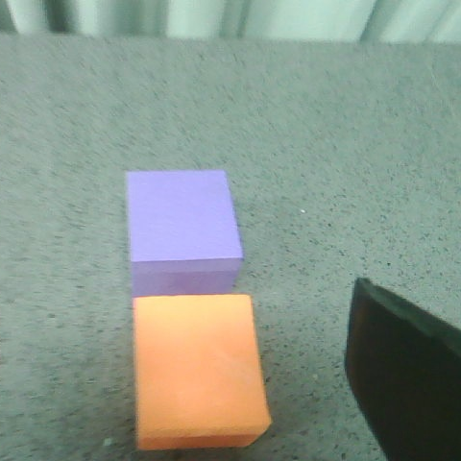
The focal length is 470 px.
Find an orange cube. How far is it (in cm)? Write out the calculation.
Location: (201, 394)
Edges: (135, 373), (260, 369)
Span in pixels = √((260 - 135)² + (373 - 369)²) = 125 px
Physical span ≈ 5.7 cm
Depth = focal length · physical span / span in pixels = 470 · 5.7 / 125 = 21.4 cm
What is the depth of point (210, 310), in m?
0.233
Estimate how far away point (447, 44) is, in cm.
47.7
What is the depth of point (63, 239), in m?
0.319
